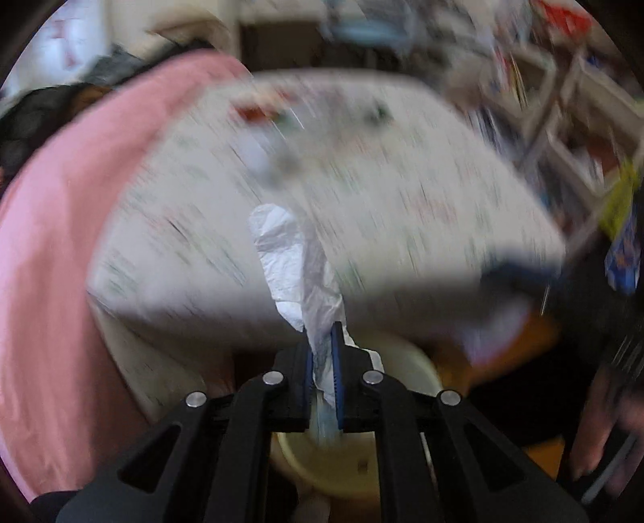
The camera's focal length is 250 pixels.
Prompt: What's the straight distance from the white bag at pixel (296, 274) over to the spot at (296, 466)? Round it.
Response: Measured in 3D, the distance from the white bag at pixel (296, 274) to the spot at (296, 466) is 26cm.

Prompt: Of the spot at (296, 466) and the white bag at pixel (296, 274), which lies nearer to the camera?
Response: From the camera's viewpoint, the closer of the spot at (296, 466) and the white bag at pixel (296, 274) is the white bag at pixel (296, 274).

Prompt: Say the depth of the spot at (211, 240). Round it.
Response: The distance between the lens and the spot at (211, 240) is 16cm.

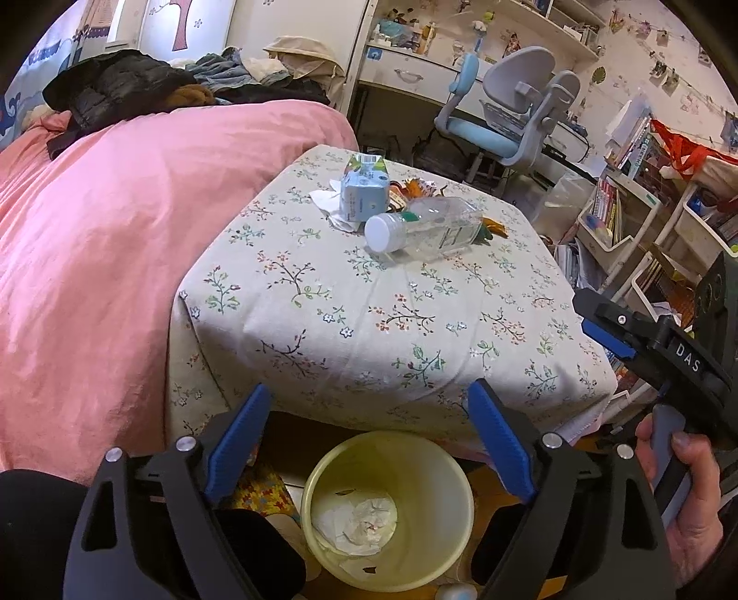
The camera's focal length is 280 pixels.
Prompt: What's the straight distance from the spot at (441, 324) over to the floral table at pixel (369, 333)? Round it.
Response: Measured in 3D, the distance from the spot at (441, 324) to the floral table at pixel (369, 333) is 7cm.

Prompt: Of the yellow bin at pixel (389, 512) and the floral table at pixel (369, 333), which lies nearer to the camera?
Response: From the camera's viewpoint, the closer of the yellow bin at pixel (389, 512) and the floral table at pixel (369, 333) is the floral table.

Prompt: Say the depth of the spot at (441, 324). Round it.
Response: The distance between the lens and the spot at (441, 324) is 24cm.

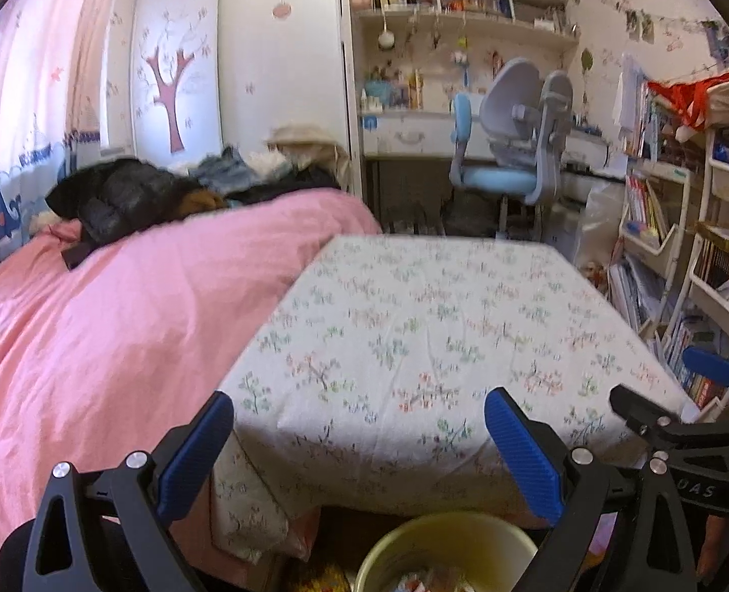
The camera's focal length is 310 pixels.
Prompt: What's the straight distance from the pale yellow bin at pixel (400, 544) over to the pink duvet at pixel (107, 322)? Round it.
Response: Measured in 3D, the distance from the pale yellow bin at pixel (400, 544) to the pink duvet at pixel (107, 322) is 45cm.

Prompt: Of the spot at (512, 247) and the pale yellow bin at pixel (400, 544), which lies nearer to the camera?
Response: From the camera's viewpoint, the closer of the spot at (512, 247) and the pale yellow bin at pixel (400, 544) is the pale yellow bin at pixel (400, 544).

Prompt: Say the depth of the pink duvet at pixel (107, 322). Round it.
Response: The distance between the lens and the pink duvet at pixel (107, 322) is 28cm.

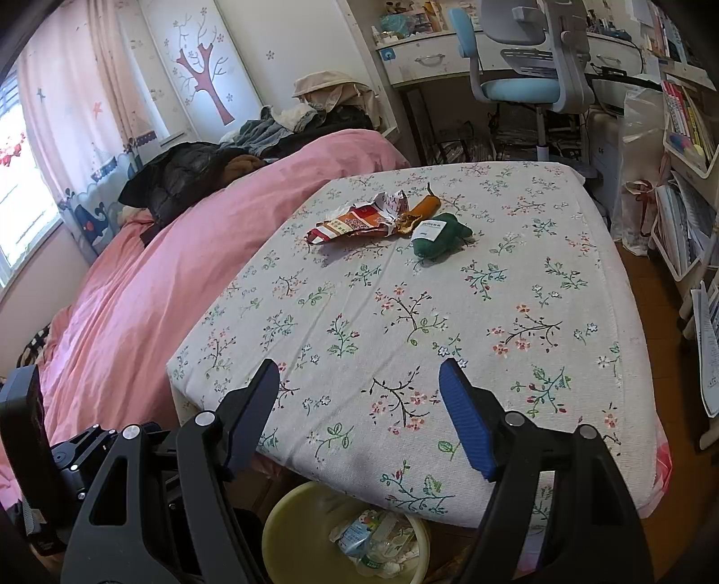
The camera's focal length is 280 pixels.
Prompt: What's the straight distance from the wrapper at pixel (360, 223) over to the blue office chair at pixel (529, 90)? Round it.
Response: Measured in 3D, the distance from the wrapper at pixel (360, 223) to the blue office chair at pixel (529, 90) is 69cm.

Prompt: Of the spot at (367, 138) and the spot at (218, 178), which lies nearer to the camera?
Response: From the camera's viewpoint, the closer of the spot at (367, 138) and the spot at (218, 178) is the spot at (367, 138).

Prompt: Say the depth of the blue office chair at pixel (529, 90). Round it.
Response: The distance between the lens and the blue office chair at pixel (529, 90) is 50cm.

